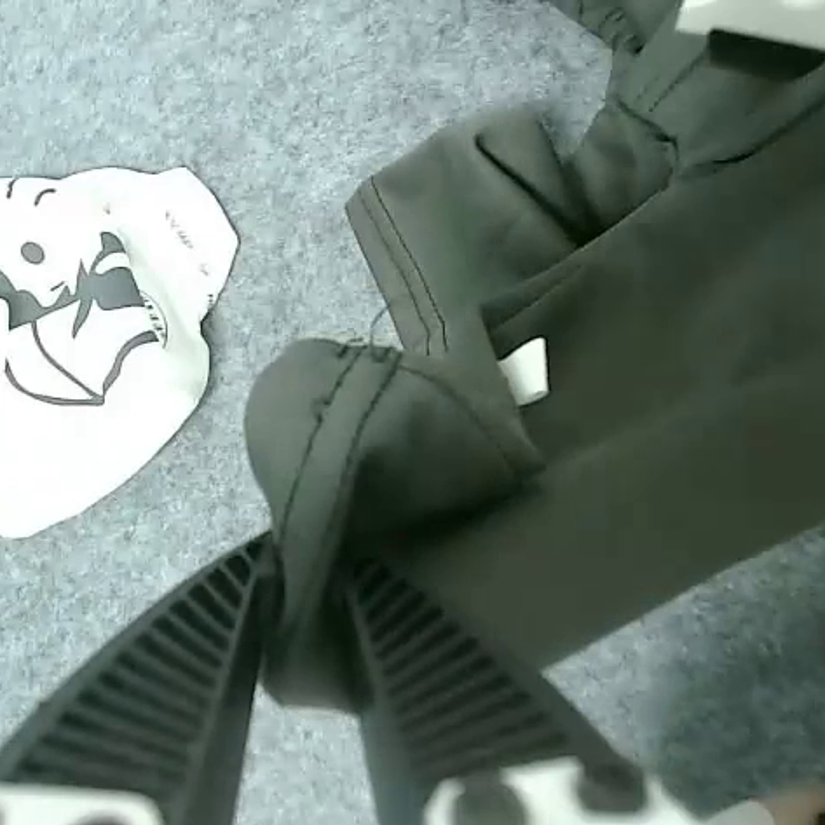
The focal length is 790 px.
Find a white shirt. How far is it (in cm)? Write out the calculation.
Pixel: (25, 386)
Opposite edges: (26, 177), (59, 522)
Apparent size = √((59 - 26)² + (522 - 177)²) = 347 px
Physical size ≈ 14.4 cm
Depth = focal length × physical size / apparent size = 790 × 14.4 / 347 = 32.8 cm
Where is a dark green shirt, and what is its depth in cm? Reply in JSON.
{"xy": [668, 349], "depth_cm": 22.9}
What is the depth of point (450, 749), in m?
0.086
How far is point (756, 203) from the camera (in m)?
0.221
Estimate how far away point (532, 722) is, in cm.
8.8
